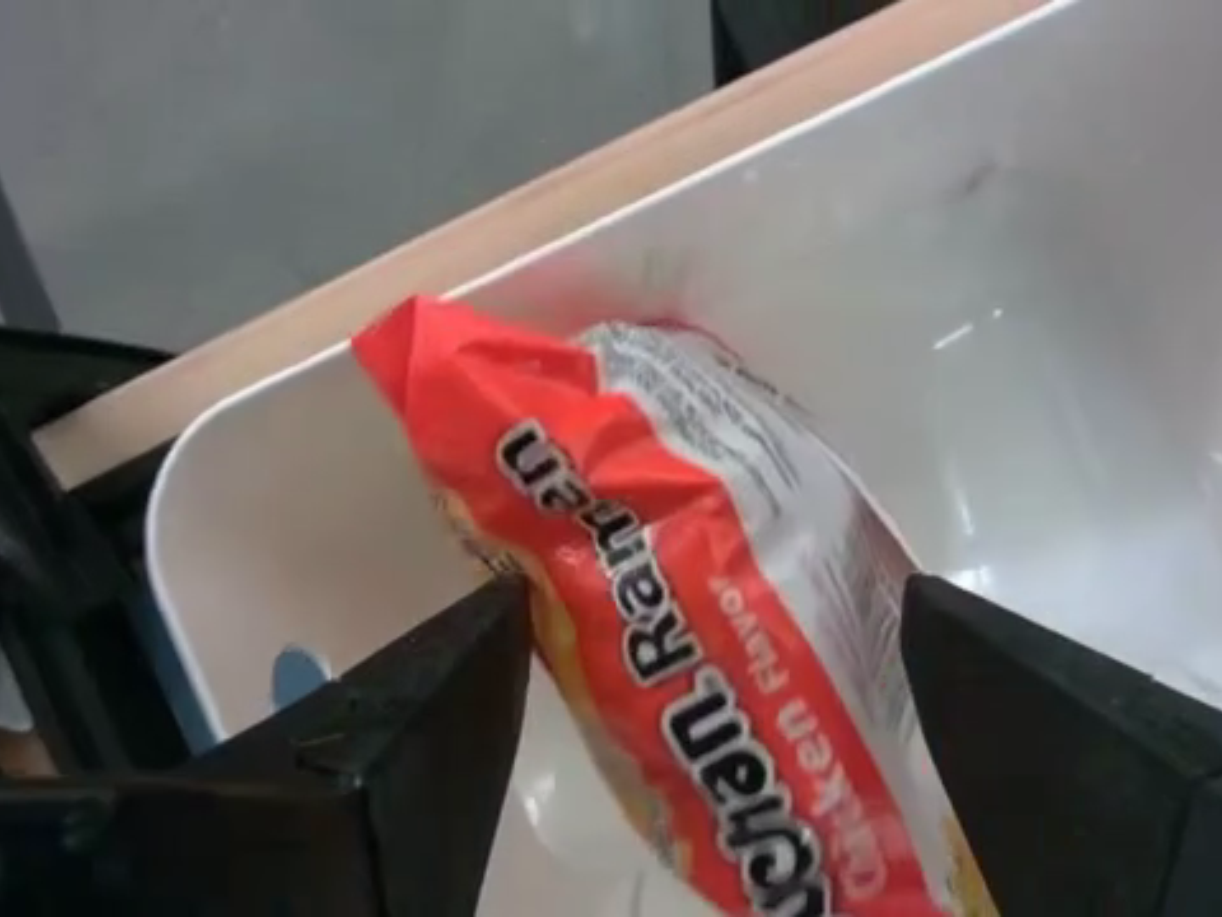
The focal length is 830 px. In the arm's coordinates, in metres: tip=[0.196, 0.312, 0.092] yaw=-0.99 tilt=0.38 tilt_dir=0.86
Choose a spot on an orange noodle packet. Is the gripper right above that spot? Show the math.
Orange noodle packet: at (698, 635)
Spot straight below the gripper: (719, 610)
Gap right in the image ~ -0.003 m
Gap up in the image ~ -0.001 m
Image right, in the arm's axes = (cos(yaw), sin(yaw)) = (cos(-0.99), sin(-0.99)) = (0.549, -0.836)
Image up, in the arm's axes = (-sin(yaw), cos(yaw)) = (0.836, 0.549)
Move = gap right * image right + gap up * image up = -0.003 * (0.549, -0.836) + (-0.001) * (0.836, 0.549) = (-0.002, 0.002) m
Target = tip + move = (0.196, 0.312) + (-0.002, 0.002) = (0.194, 0.314) m
Length of the move = sqrt((-0.002)**2 + 0.002**2) = 0.003 m
Lined up (within 0.02 m)? 0.003 < 0.02, so yes
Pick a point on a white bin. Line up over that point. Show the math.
White bin: at (1146, 304)
Spot straight below the gripper: (719, 610)
Gap right in the image ~ 0.094 m
Gap up in the image ~ 0.056 m
Image right, in the arm's axes = (cos(yaw), sin(yaw)) = (cos(-0.99), sin(-0.99)) = (0.549, -0.836)
Image up, in the arm's axes = (-sin(yaw), cos(yaw)) = (0.836, 0.549)
Move = gap right * image right + gap up * image up = 0.094 * (0.549, -0.836) + 0.056 * (0.836, 0.549) = (0.098, -0.048) m
Target = tip + move = (0.196, 0.312) + (0.098, -0.048) = (0.294, 0.264) m
Length of the move = sqrt(0.098**2 + (-0.048)**2) = 0.109 m
Lined up to begin with (within 0.02 m)? 0.109 >= 0.02, so no
